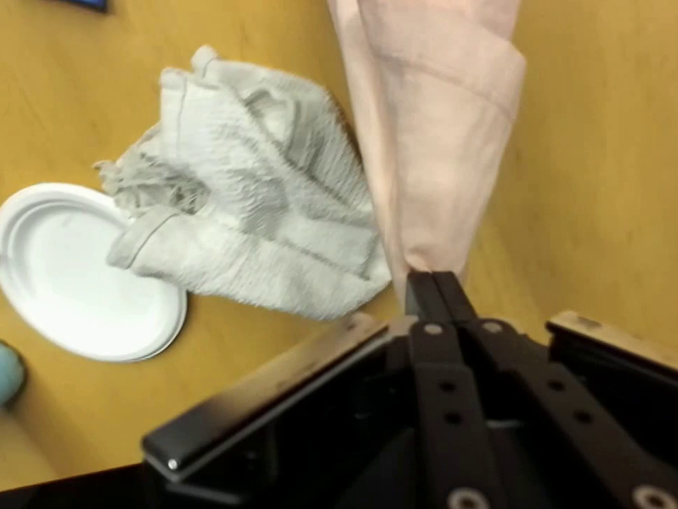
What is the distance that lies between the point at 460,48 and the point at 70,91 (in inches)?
12.98

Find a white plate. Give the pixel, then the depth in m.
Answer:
[75,283], 0.455 m

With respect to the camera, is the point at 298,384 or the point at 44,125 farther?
the point at 44,125

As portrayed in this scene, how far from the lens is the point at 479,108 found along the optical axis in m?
0.167

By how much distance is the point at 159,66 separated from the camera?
0.365 meters

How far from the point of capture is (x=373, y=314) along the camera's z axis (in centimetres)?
41.1

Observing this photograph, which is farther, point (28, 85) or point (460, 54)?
point (28, 85)

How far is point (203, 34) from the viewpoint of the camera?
35.0cm

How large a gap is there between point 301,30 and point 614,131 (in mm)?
212

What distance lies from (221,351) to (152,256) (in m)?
0.149

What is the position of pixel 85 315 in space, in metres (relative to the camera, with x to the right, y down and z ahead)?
(-0.226, 0.055, 0.465)

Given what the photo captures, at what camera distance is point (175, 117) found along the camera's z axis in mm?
321

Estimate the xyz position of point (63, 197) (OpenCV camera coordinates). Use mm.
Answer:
(-213, -44, 405)

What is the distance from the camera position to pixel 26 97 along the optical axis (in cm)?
39.4

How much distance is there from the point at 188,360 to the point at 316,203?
21.9 cm

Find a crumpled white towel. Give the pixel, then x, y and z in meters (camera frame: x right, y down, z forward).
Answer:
(255,197), at (-0.054, -0.037, 0.339)

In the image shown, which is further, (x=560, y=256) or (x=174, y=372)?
(x=174, y=372)

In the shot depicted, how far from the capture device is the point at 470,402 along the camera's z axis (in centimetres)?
9.3

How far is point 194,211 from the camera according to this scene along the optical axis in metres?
0.352
